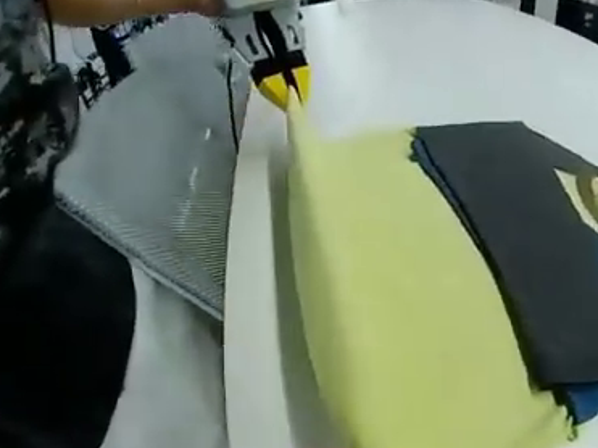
range to the folded garment seen at 560,253 - 21 cm
farther one between the pale yellow cloth seen at 398,318 and the point at 579,199 - the point at 579,199
Distance (the folded garment seen at 560,253, the point at 473,271) - 8 cm
the point at 526,387 observed depth - 15 cm
the pale yellow cloth seen at 398,318 / the point at 526,387 distance - 9 cm
the point at 473,271 distance from viewpoint - 22 cm
the point at 442,103 compared to the point at 292,26, nearer - the point at 292,26
